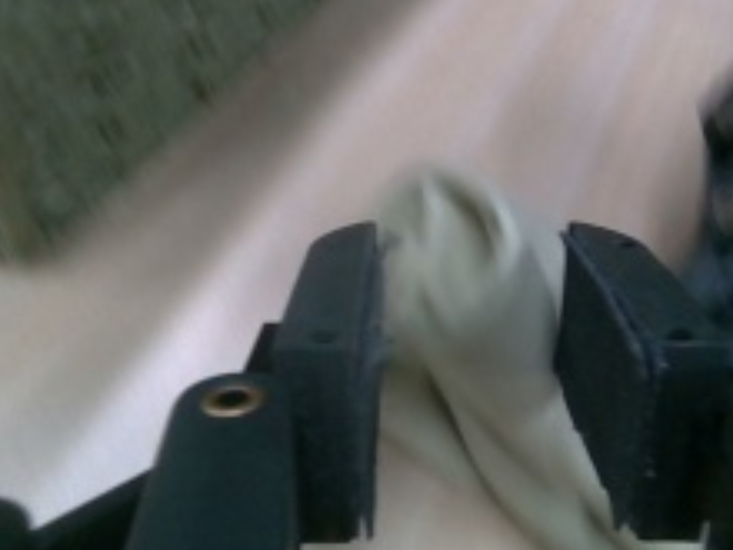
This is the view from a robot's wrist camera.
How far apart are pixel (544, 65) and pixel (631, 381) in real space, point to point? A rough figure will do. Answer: ~167mm
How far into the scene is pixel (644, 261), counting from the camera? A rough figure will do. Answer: ~91mm
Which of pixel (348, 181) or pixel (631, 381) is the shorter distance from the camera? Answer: pixel (631, 381)
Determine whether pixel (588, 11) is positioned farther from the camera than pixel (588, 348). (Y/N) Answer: Y
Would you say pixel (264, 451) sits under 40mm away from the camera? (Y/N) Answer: N
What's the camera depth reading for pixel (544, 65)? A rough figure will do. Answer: ~222mm
